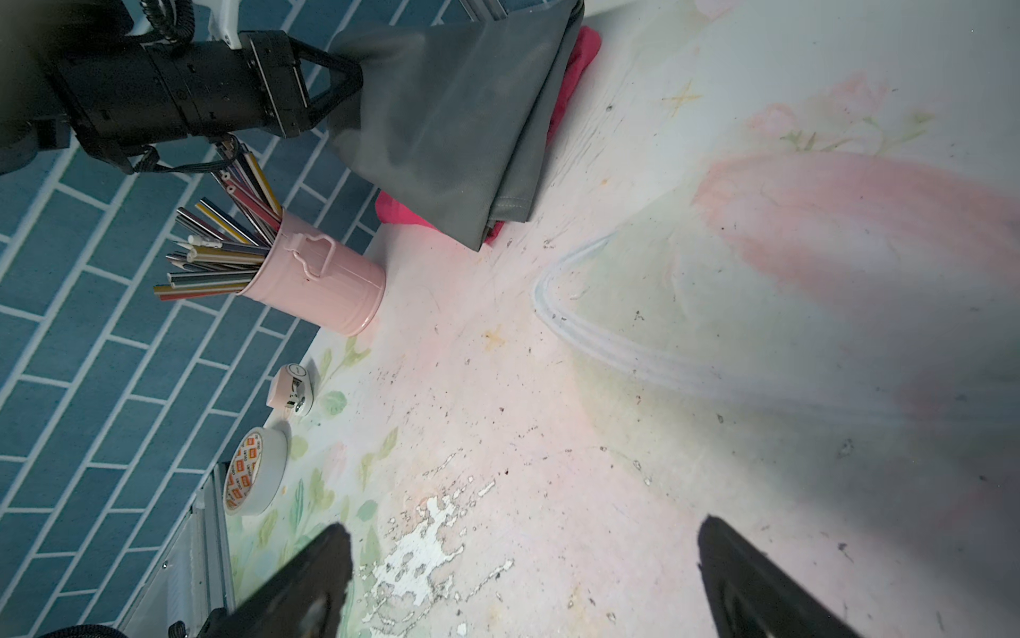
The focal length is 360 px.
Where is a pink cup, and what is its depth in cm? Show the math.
Pixel: (313, 280)
Edge pixels: (299, 317), (340, 243)
Apparent size = sqrt((340 - 299)^2 + (317 - 243)^2) = 85 px
Physical size: about 8.4 cm
Depth = focal length * physical size / apparent size = 360 * 8.4 / 85 = 35.6 cm
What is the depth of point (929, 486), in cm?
13.6
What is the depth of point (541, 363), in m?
0.26
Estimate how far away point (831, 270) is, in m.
0.18
